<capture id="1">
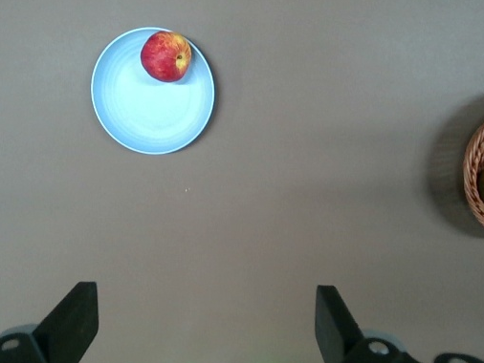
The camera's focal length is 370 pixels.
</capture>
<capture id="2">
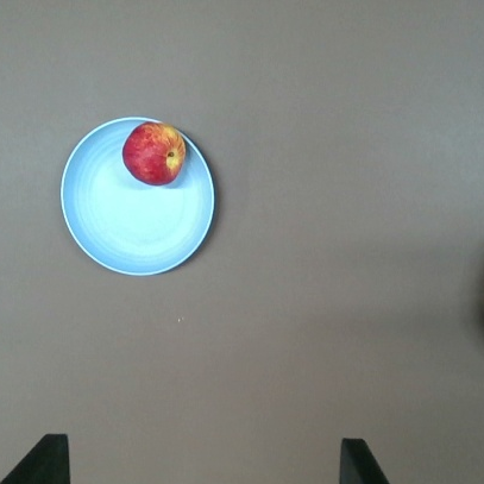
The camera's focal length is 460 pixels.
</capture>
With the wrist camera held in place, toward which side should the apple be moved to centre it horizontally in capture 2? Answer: right
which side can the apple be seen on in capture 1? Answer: left
